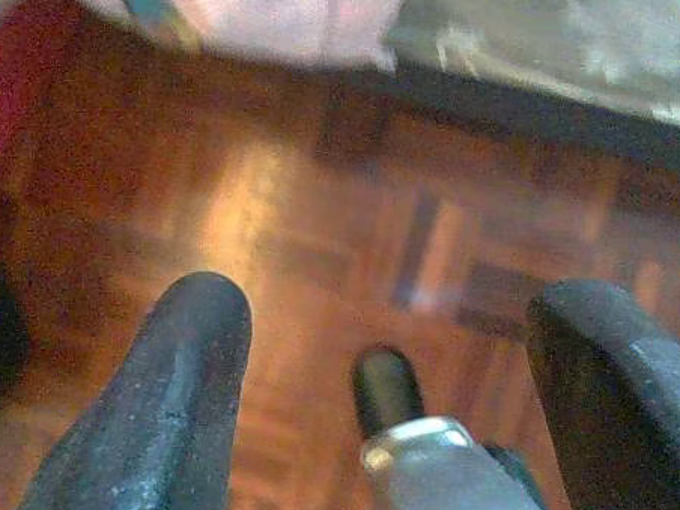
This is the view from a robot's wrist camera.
distance from camera to the spot at (149, 239) (mm): 661
nearer of the spot at (221, 343) and the spot at (492, 224): spot at (221, 343)
depth margin the spot at (203, 191) over the spot at (175, 452) (mm): 600
